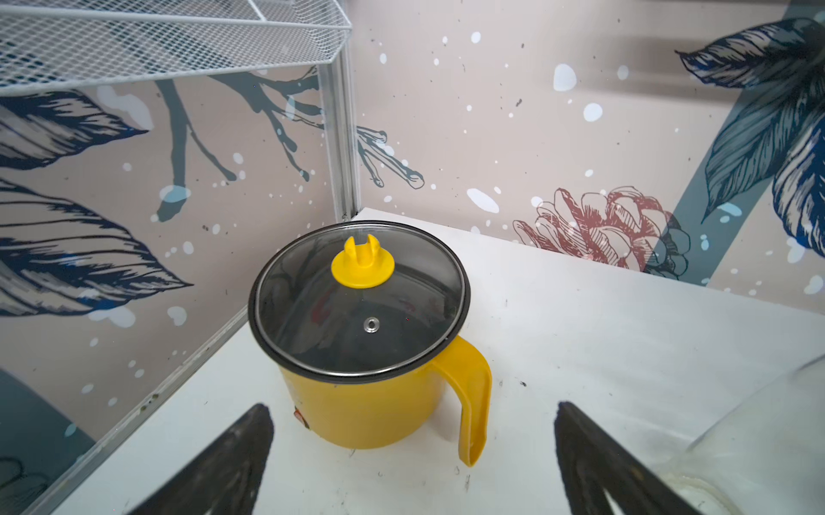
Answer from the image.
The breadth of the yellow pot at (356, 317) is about 6.3 inches.
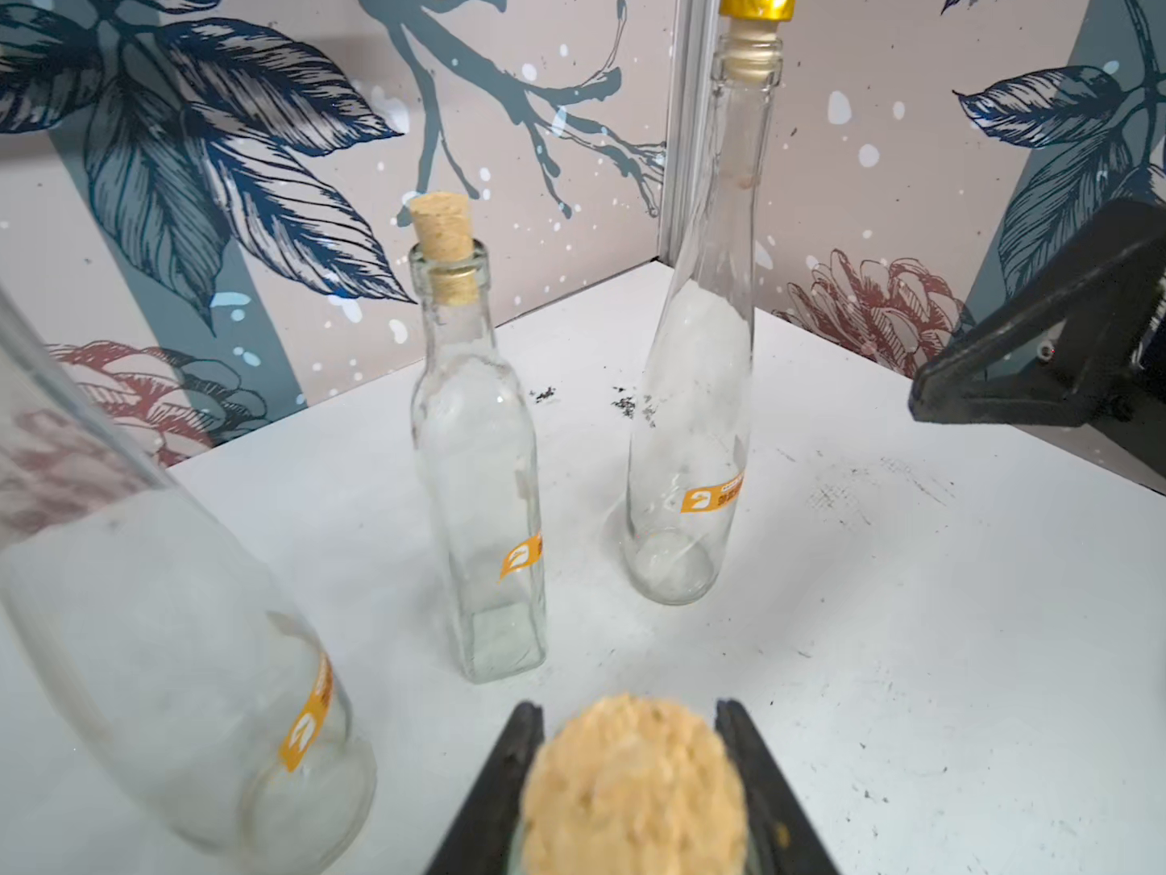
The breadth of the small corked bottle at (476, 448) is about 2.0 inches.
